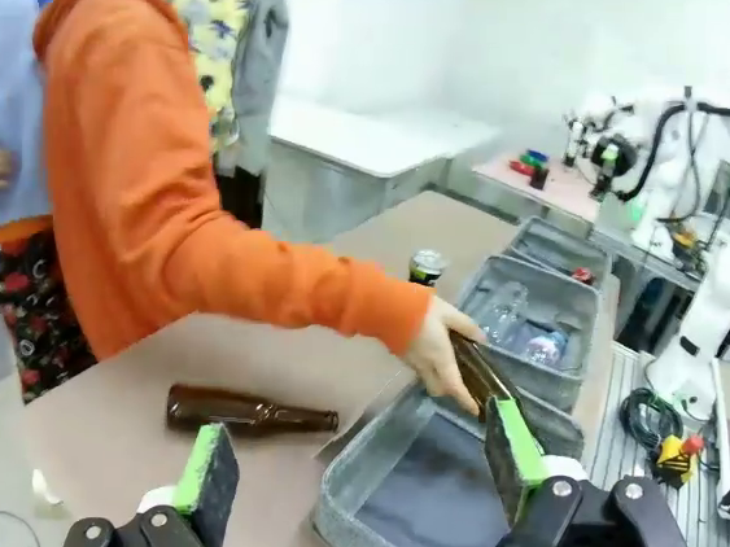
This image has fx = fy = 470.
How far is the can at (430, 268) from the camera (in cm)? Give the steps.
Physical size ~ 4.9 cm
Opposite edges: (410, 262), (443, 272)
Size in pixels = sqrt((443 - 410)**2 + (272 - 262)**2) = 34 px
Distance from the camera = focal length * physical size / size in pixels = 470 * 4.9 / 34 = 67.7 cm
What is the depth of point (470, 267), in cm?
96.3
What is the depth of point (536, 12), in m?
2.766
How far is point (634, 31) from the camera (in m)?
2.404
